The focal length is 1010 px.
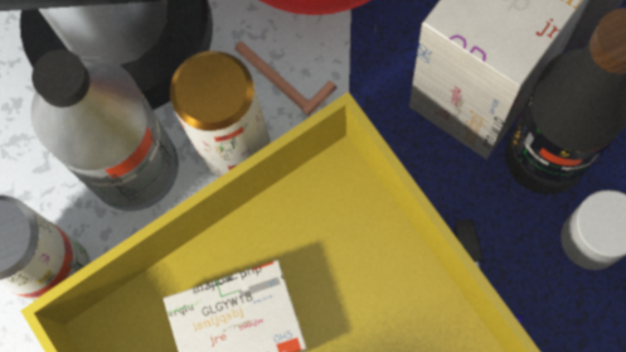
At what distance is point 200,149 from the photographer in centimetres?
68.2

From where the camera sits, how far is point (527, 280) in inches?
28.51

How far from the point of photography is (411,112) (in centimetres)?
75.9

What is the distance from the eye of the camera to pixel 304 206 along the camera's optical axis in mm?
742

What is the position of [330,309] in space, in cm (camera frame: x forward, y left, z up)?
(72.2, -1.3, -9.5)

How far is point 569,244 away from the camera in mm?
707

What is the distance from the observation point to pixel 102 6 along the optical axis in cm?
65.0

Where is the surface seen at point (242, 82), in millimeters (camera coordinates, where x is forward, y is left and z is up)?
(629, 44, 58)

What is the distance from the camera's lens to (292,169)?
744 mm

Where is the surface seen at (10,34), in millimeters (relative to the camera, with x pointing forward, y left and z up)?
(789, 236, 110)

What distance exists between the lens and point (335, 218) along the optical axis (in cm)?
73.8

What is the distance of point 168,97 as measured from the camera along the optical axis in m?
0.757
